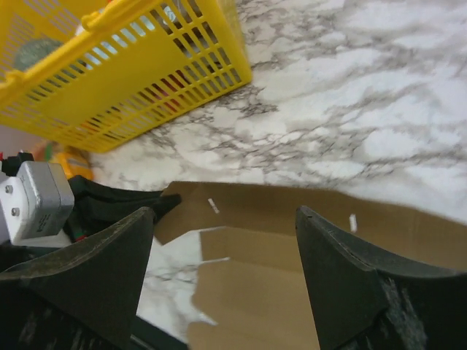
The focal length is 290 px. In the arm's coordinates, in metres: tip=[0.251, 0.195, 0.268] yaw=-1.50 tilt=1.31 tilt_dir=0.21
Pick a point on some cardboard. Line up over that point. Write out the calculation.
Cardboard: pixel (292, 292)
Spot straight below the gripper: (323, 263)
Gap right in the image ≈ -0.042 m
Gap up in the image ≈ -0.032 m
Image right, in the arm's axes = (cos(yaw), sin(yaw)) = (cos(-1.50), sin(-1.50)) = (0.071, -0.997)
Image up, in the arm's axes = (-sin(yaw), cos(yaw)) = (0.997, 0.071)
Move = gap right × image right + gap up × image up = -0.042 × (0.071, -0.997) + (-0.032) × (0.997, 0.071) = (-0.035, 0.040) m
New position = tip + move = (0.251, 0.195) + (-0.035, 0.040) = (0.216, 0.235) m
Length of the move = √((-0.035)² + 0.040²) = 0.053 m
Lined up to begin with (within 0.02 m)? 0.053 ≥ 0.02, so no
